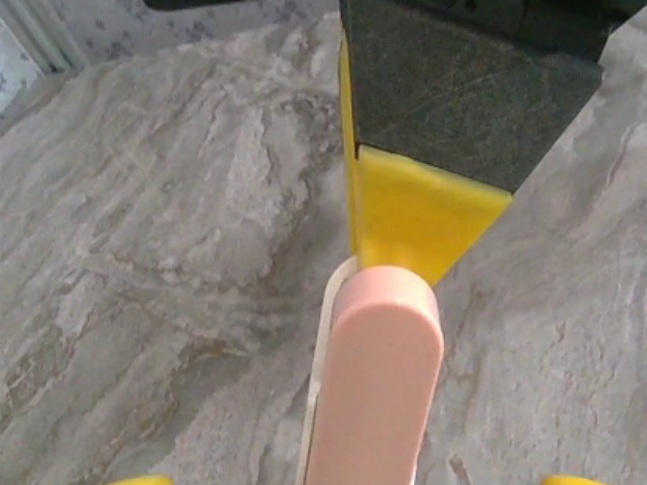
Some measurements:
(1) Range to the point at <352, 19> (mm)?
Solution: 132 mm.
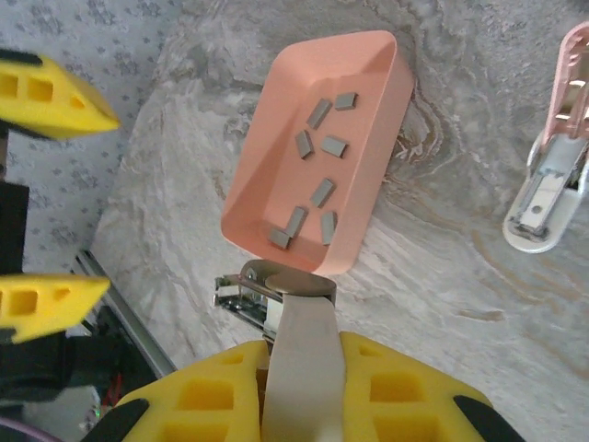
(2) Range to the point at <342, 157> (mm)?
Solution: 299 mm.
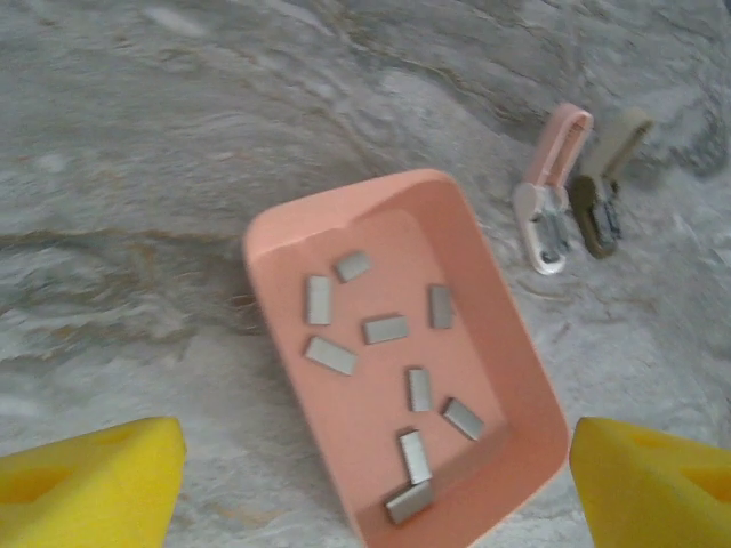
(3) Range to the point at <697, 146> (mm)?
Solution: 453 mm.
